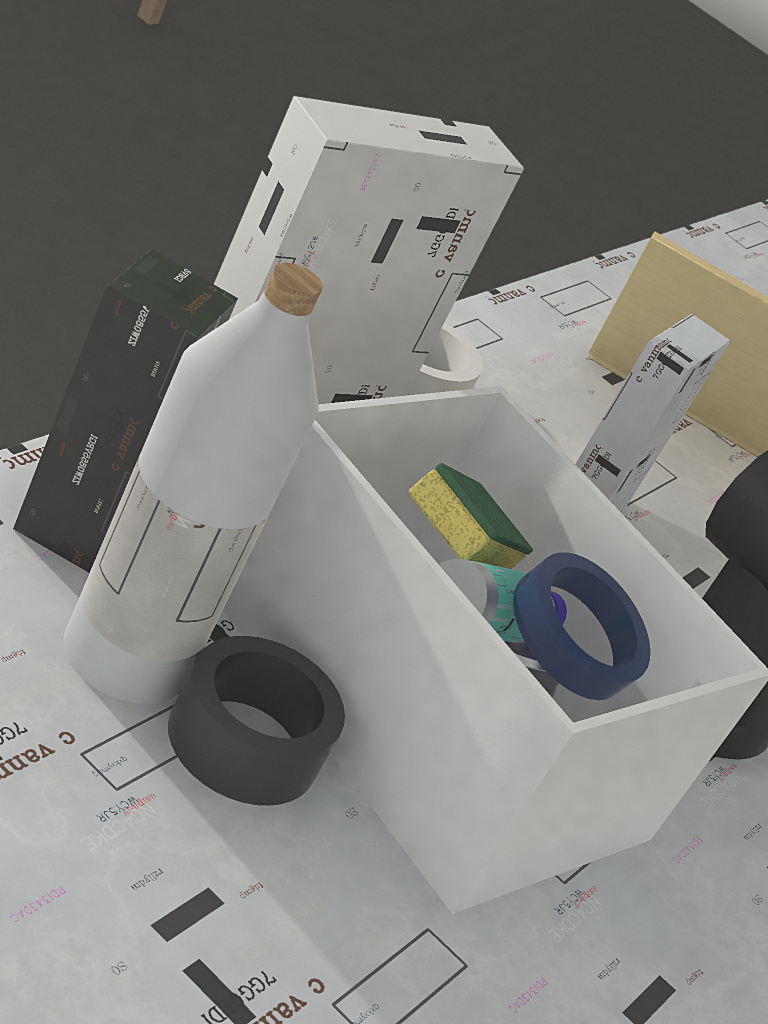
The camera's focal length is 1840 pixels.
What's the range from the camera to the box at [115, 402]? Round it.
Seen from the camera, the box at [115, 402] lies at a depth of 120cm.
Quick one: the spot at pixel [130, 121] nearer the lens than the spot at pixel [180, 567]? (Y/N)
N
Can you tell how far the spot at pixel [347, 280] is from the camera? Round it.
The camera sees the spot at pixel [347, 280] at a depth of 140cm.
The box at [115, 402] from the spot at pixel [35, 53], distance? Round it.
The vector from the box at [115, 402] to the spot at pixel [35, 53] has a length of 274cm.
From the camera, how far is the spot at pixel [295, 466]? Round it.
The range from the camera to the spot at pixel [295, 466] is 123cm.
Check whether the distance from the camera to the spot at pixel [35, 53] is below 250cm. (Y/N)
N
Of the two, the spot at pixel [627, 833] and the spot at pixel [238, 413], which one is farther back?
Of the spot at pixel [627, 833] and the spot at pixel [238, 413], the more distant from the viewpoint is the spot at pixel [627, 833].
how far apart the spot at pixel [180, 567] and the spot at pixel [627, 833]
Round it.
distance from the spot at pixel [180, 567] to the spot at pixel [627, 833] is roughly 37cm
